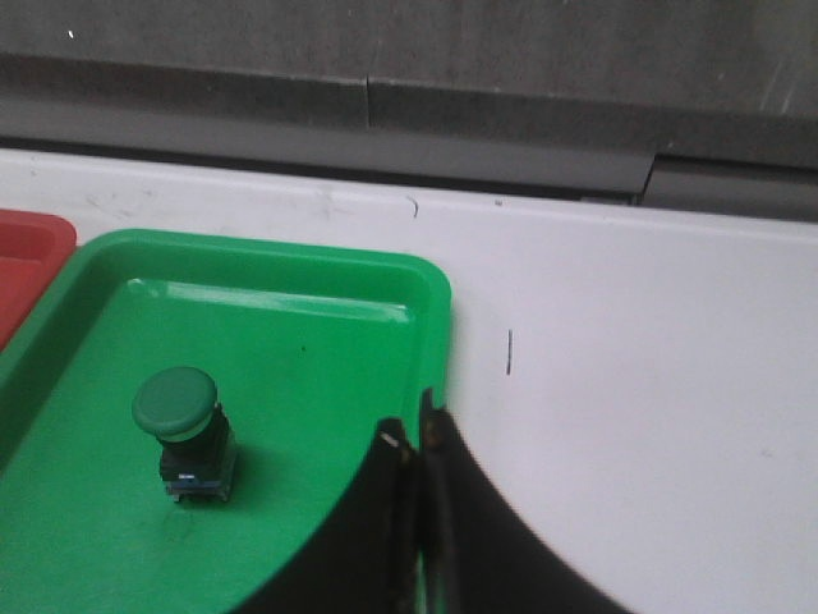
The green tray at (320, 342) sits 40.9 cm from the camera.
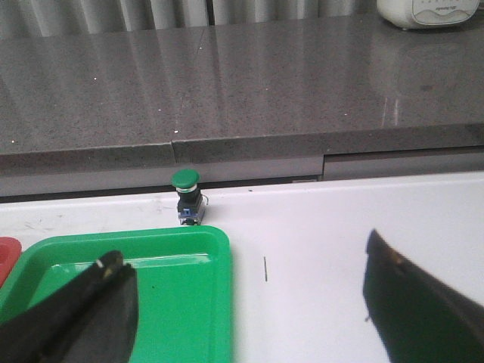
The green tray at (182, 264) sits 46.6 cm from the camera.
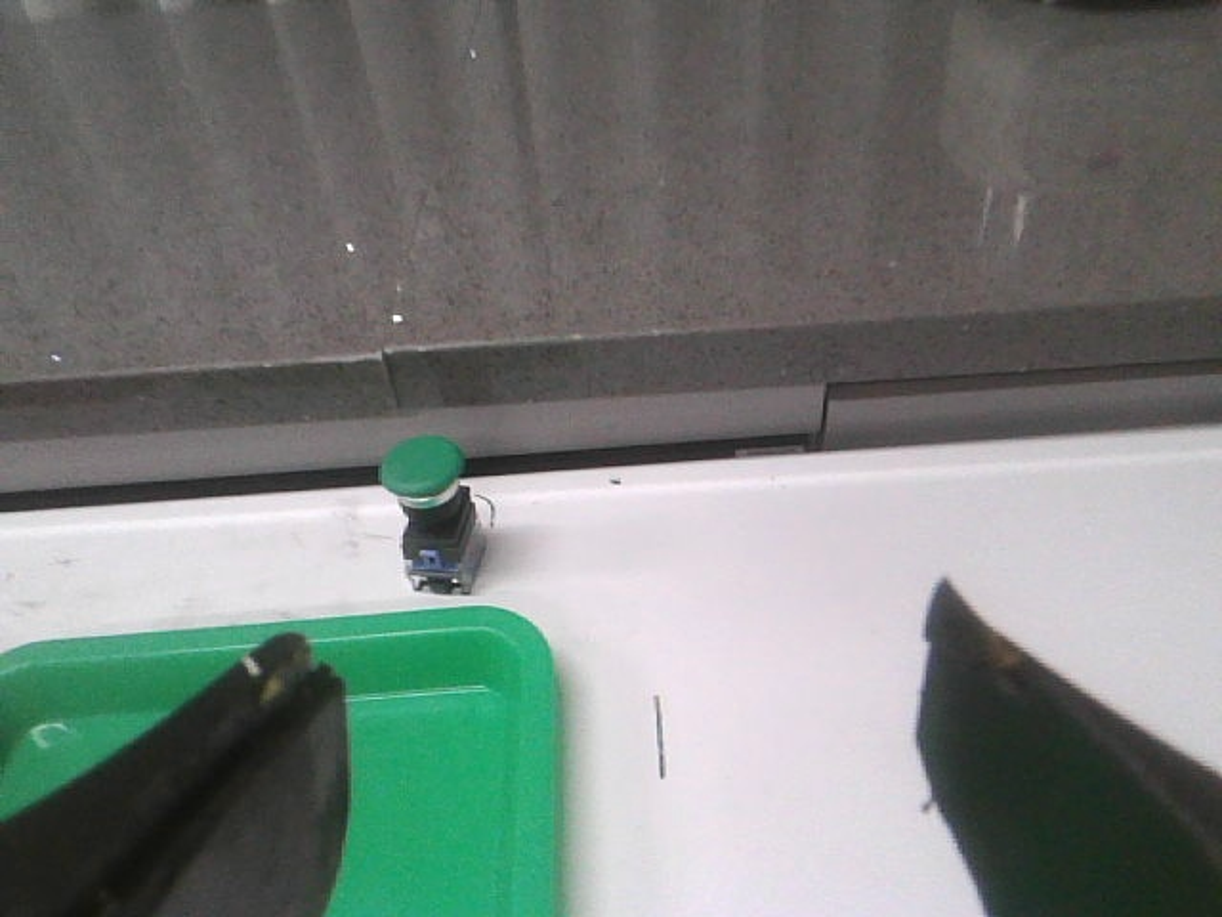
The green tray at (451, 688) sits 41.6 cm from the camera.
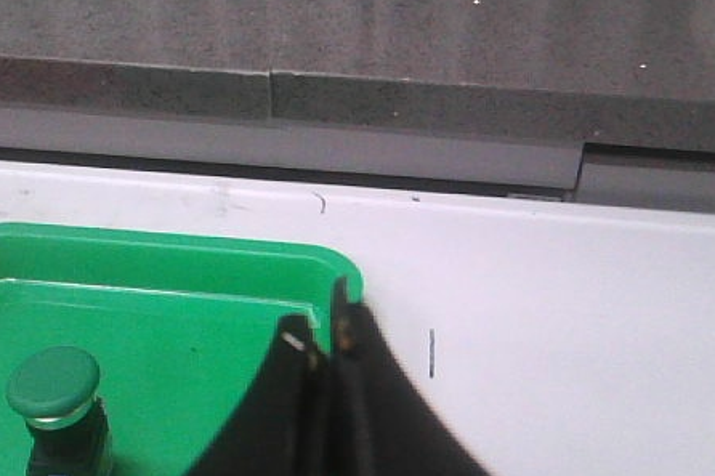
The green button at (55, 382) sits 32.4 cm from the camera.
